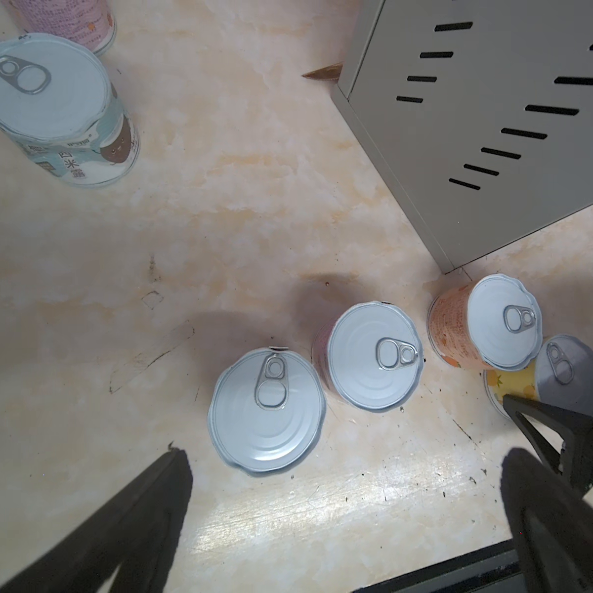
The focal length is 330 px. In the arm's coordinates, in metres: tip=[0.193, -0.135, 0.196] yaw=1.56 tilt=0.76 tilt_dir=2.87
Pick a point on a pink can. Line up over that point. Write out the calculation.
Pink can: pixel (81, 21)
Spot straight below the gripper: (291, 419)
Gap right in the picture ≈ -0.175 m
Gap up in the picture ≈ 0.283 m
Picture right, in the arm's axes = (cos(yaw), sin(yaw)) = (cos(1.56), sin(1.56)) = (0.011, 1.000)
Picture up, in the arm's axes = (-sin(yaw), cos(yaw)) = (-1.000, 0.011)
Move = gap right × picture right + gap up × picture up = -0.175 × (0.011, 1.000) + 0.283 × (-1.000, 0.011) = (-0.285, -0.172) m
Target = tip + move = (0.193, -0.135) + (-0.285, -0.172) = (-0.092, -0.307) m
Length of the move = √((-0.285)² + (-0.172)²) = 0.333 m
Lined up to begin with (within 0.02 m)? 0.333 ≥ 0.02, so no
